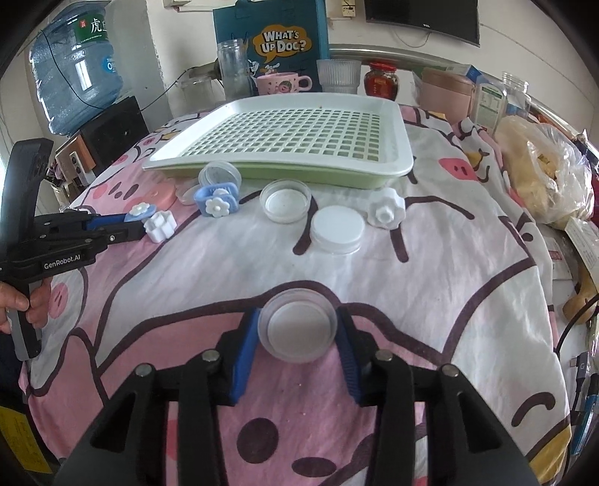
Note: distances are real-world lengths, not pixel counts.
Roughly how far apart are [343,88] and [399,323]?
0.407 m

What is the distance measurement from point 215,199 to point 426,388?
0.602 feet

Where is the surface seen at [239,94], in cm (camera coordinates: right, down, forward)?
(-12.7, -34.6, 40.8)

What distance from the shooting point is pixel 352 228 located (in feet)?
0.497

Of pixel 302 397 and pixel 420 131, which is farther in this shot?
pixel 420 131

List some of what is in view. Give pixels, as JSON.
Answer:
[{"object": "clear round lid", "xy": [298, 326]}]

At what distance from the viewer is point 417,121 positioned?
0.272m

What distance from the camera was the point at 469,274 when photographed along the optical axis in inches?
4.96

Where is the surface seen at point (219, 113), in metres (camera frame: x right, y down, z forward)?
(-0.139, -0.248, 0.340)

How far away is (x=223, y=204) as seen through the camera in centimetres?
17.8

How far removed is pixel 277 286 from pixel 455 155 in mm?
259

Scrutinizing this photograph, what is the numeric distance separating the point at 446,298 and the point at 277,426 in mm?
120

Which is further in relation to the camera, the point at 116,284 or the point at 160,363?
the point at 116,284

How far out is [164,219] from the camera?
0.178 m

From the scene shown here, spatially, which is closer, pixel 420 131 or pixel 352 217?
pixel 352 217

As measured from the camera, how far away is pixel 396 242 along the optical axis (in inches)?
6.03

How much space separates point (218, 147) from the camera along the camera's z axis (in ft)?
0.864

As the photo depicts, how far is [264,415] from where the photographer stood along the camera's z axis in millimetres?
89
